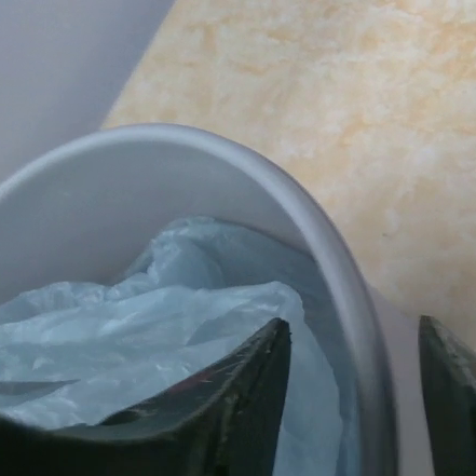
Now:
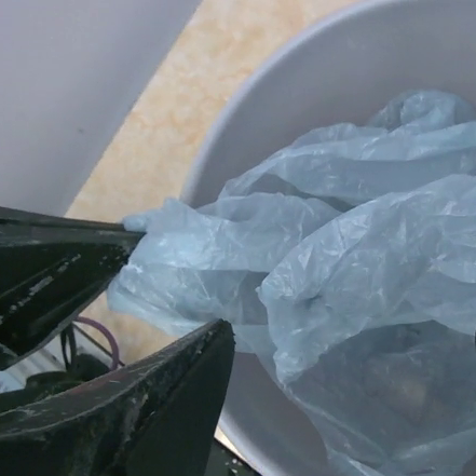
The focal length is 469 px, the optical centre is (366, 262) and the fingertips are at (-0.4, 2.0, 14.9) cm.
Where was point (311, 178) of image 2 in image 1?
out of view
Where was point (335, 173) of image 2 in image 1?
[16, 357]
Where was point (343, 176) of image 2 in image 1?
[28, 360]
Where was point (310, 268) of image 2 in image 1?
out of view
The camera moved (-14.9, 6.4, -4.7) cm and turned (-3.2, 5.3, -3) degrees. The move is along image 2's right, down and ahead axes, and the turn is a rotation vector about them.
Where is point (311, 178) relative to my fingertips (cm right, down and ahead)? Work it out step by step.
In image 1: out of view, so can't triangulate
Estimated depth ≈ 21.7 cm
Right of the camera = (x - centre x) × depth / focal length = (311 - 366) × 21.7 / 469 = -2.5 cm
Down from the camera = (y - centre y) × depth / focal length = (178 - 262) × 21.7 / 469 = -3.9 cm
Offset = (right, down, depth) - fingertips = (-2.5, -3.9, 21.7) - (-0.4, 2.0, 14.9) = (-2.1, -5.9, 6.8) cm
Would closing now pinch that exact spot? no
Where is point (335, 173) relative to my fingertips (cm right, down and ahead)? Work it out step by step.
In image 1: (16, 357)
Lens distortion: small
With the camera's turn undone = (16, 357) rotated by (3.2, -5.3, 3) degrees = (-57, 316)
Shift in x = -57 - 335 = -392 px
Pixels from centre = -57 - 366 = -423 px
Depth = (focal length × move right - pixels from centre × move ahead) / shift = (469 × (-14.9) - (-423) × (-4.7)) / (-392) = (-6988.1 - 1988.1) / (-392) = -8976.2 / (-392) = 22.9 cm
Right of the camera = (x - centre x) × depth / focal length = (335 - 366) × 22.9 / 469 = -1.5 cm
Down from the camera = (y - centre y) × depth / focal length = (173 - 262) × 22.9 / 469 = -4.3 cm
Offset = (right, down, depth) - fingertips = (-1.5, -4.3, 22.9) - (-0.4, 2.0, 14.9) = (-1.1, -6.3, 8.0) cm
Would closing now pinch that exact spot? no
